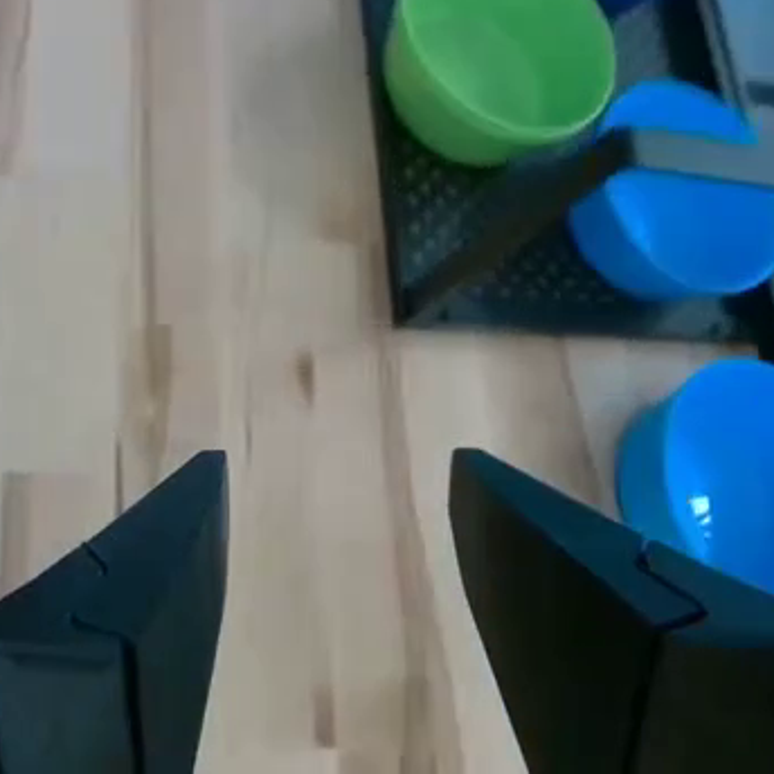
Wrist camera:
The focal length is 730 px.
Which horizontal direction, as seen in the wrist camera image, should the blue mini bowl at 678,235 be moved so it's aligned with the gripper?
left

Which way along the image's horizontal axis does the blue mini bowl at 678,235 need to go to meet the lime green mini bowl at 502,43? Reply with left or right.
left

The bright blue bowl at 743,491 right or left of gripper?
right

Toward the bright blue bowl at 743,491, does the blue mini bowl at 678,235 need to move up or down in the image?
down

